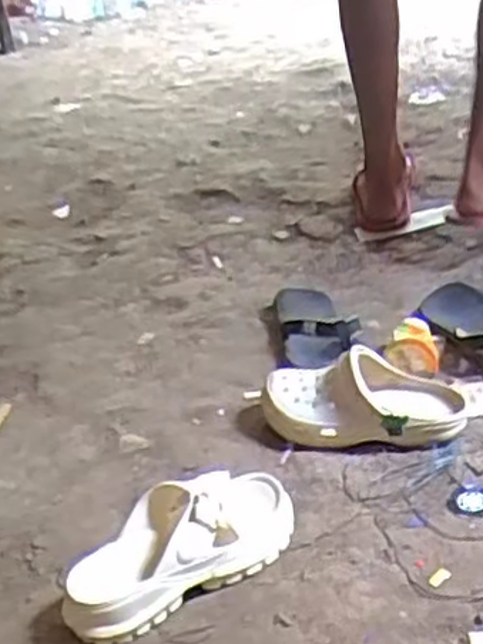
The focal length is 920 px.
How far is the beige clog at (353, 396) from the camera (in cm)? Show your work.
Edges: (260, 402), (469, 398)
Physical size ≈ 24.4 cm
Size in the image = √((469 - 260)² + (402 - 398)²) = 209 px
Distance = focal length × physical size / size in the image = 920 × 24.4 / 209 = 107.4 cm
